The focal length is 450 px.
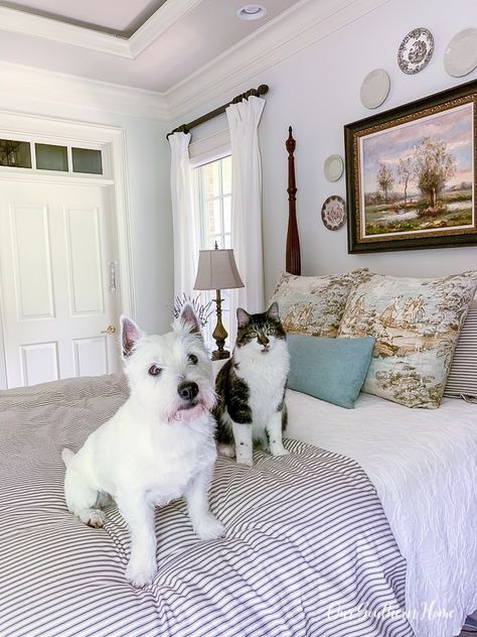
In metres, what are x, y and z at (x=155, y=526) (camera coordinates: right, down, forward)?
(-0.18, 0.46, 0.99)

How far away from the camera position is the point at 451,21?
6.90ft

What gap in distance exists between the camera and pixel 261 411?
1.39m

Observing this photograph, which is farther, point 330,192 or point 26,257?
point 26,257

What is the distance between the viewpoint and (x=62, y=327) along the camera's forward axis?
3879 mm

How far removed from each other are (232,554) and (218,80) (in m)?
3.51

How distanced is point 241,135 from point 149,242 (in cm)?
139

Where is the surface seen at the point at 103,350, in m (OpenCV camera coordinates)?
(-1.22, 0.29, 4.08)

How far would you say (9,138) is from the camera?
3555 mm

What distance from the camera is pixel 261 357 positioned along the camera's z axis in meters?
1.47

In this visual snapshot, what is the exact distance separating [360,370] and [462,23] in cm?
167

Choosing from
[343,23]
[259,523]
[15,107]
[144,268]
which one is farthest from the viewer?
[144,268]

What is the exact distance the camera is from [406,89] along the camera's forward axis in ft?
7.62

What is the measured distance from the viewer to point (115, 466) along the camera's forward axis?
947 mm

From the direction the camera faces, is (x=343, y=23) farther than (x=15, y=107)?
No

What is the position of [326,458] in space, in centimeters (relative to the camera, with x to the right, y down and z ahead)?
(24, 39, 125)

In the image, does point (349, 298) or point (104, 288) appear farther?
point (104, 288)

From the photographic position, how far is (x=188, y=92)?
12.6 ft

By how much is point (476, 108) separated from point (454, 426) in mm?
1434

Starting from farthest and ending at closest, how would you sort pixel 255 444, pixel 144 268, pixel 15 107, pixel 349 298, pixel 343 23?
pixel 144 268 → pixel 15 107 → pixel 343 23 → pixel 349 298 → pixel 255 444

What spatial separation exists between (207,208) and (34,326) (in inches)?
70.9

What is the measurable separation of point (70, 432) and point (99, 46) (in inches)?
111

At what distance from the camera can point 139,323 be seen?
4.14 m
